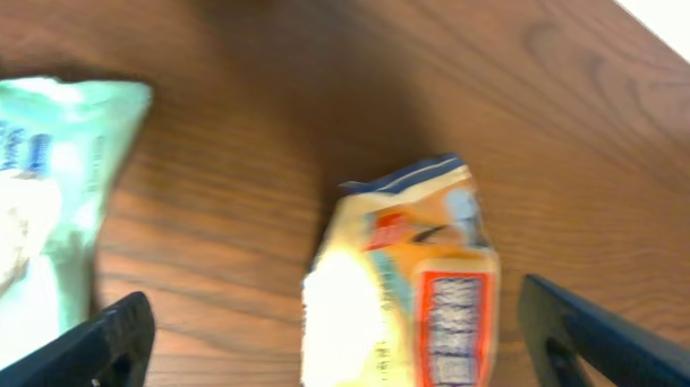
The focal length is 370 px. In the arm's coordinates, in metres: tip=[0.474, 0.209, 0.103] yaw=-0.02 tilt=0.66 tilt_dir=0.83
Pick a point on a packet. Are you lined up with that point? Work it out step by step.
Packet: at (49, 128)
Going straight down, the gripper lands at: (228, 257)
Error right in the picture: about -0.073 m
Error up in the picture: about 0.055 m
Picture right, in the arm's axes = (cos(yaw), sin(yaw)) = (cos(-0.02), sin(-0.02)) = (1.000, -0.020)
Picture up, in the arm's axes = (-sin(yaw), cos(yaw)) = (0.020, 1.000)
Move = error right * picture right + error up * picture up = -0.073 * (1.000, -0.020) + 0.055 * (0.020, 1.000) = (-0.072, 0.056) m
Target = tip + move = (0.474, 0.209) + (-0.072, 0.056) = (0.402, 0.265) m
Distance to move = sqrt((-0.072)^2 + 0.056^2) = 0.091 m
Lined up (within 0.02 m)? 0.091 >= 0.02, so no
